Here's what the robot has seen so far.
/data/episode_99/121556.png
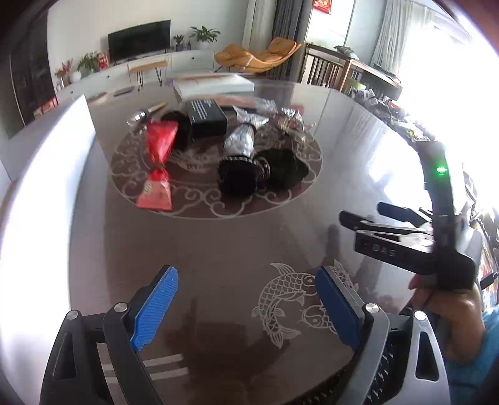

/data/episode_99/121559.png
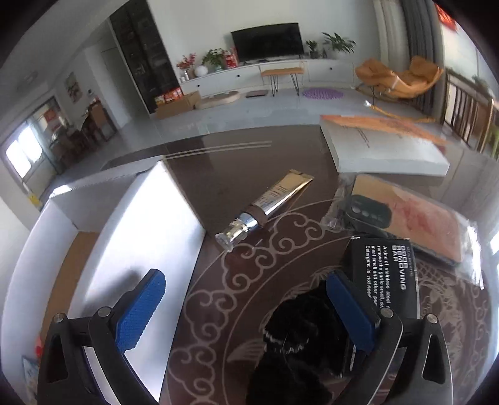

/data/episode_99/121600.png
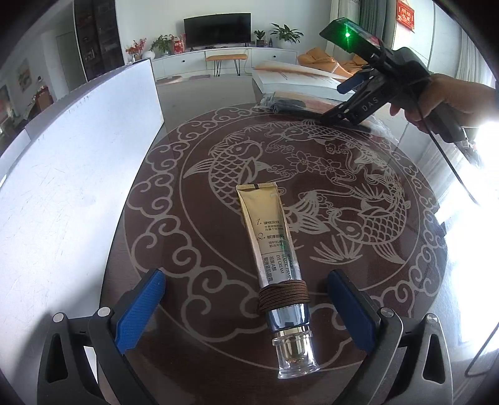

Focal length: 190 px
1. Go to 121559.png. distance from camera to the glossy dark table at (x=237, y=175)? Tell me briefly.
Roughly 0.288 m from the viewpoint.
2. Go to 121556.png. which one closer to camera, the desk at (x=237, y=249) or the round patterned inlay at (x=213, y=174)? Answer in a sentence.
It's the desk.
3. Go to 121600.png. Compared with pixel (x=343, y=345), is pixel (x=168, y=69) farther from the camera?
yes
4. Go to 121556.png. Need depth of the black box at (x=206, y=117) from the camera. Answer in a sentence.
I'd say 0.288 m.
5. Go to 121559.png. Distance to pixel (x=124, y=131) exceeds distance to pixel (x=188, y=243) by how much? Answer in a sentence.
It's 3.015 m deeper.
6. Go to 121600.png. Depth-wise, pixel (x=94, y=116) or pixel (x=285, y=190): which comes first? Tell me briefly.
Pixel (x=94, y=116), it seems.
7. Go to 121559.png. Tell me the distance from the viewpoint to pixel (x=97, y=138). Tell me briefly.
Estimated at 3.154 m.
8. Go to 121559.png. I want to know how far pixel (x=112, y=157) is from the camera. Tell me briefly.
Roughly 2.409 m from the viewpoint.
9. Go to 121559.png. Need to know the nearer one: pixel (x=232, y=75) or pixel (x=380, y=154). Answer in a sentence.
It's pixel (x=380, y=154).
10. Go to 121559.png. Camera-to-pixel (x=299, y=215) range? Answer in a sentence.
The depth is 0.214 m.
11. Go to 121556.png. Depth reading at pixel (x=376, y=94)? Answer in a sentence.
I'd estimate 2.100 m.
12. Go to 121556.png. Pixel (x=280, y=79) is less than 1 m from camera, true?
no
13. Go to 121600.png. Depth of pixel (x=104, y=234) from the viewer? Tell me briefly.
Depth: 0.127 m.
